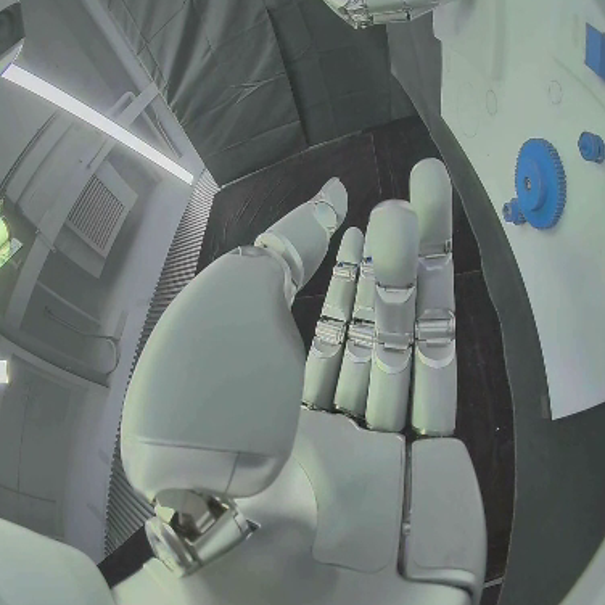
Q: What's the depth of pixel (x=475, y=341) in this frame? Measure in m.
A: Pixel (x=475, y=341) sits about 0.525 meters away.
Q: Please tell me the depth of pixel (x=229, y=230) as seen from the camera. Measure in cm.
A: It's 111.4 centimeters away.
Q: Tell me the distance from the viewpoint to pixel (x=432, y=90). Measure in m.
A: That's 0.286 meters.
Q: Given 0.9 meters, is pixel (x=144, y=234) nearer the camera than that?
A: No
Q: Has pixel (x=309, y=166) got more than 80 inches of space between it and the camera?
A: No
